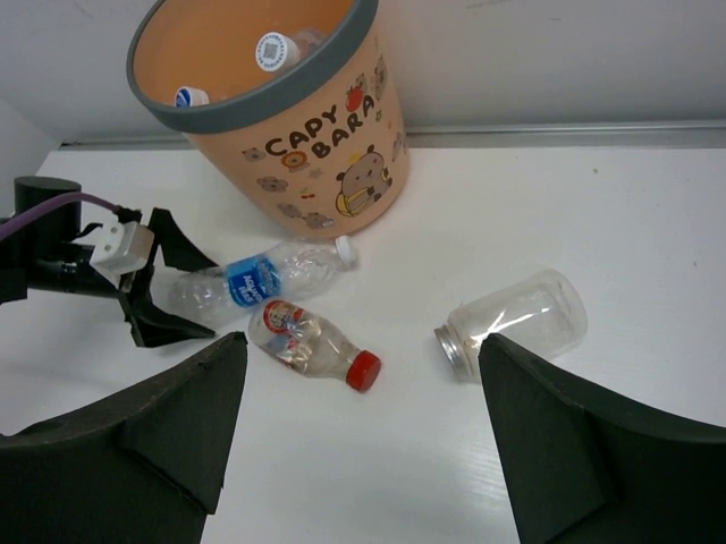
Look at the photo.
Query: If crop_x is updated from the jar's center x to the blue-label bottle located at <261, 278>'s center x, does the crop move toward the right or left?
Result: left
Query: From the camera's viewpoint, would 'go left of the blue-label bottle located at <261, 278>' be a good hint for finding the jar?
Result: no
Query: To carry something from the blue cap located at <190, 96> over to the red-cap bottle located at <306, 343>, which direction in the camera image does the arm travel, right or left?
Result: right
Query: In image pixel coordinates, with x growing rightward, does the red-cap bottle located at <306, 343> have a larger x value than the blue cap located at <190, 96>?
Result: yes
